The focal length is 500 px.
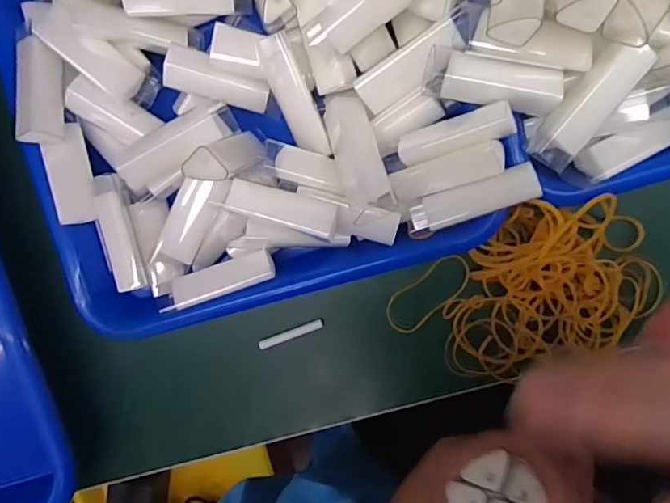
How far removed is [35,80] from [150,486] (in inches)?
18.60

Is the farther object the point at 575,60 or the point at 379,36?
the point at 379,36

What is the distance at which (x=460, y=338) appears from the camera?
0.928 feet

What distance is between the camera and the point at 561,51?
230 millimetres

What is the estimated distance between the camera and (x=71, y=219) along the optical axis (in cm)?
28.1

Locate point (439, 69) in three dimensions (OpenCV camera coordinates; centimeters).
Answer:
(4.9, -8.6, 23.2)

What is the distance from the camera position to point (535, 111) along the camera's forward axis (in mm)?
246

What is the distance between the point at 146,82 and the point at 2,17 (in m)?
0.084

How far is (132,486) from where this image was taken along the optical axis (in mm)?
550

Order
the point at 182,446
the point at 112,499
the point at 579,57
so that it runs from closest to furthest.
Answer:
the point at 579,57, the point at 182,446, the point at 112,499

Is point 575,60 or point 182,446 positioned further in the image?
point 182,446

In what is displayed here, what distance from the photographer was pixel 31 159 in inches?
10.82

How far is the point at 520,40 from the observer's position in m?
0.208

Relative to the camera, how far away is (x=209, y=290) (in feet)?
0.888

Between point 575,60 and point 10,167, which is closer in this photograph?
point 575,60

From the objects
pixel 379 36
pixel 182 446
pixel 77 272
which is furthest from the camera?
pixel 182 446

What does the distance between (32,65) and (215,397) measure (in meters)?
0.251

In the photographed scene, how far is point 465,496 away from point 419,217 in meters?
0.128

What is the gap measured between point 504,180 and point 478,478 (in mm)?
137

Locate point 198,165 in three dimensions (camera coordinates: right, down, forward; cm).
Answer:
(-6.3, -4.0, 23.0)

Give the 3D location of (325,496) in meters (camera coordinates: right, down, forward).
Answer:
(-0.005, 0.138, 0.279)

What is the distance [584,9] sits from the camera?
192 mm

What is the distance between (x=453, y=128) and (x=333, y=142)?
0.061 m
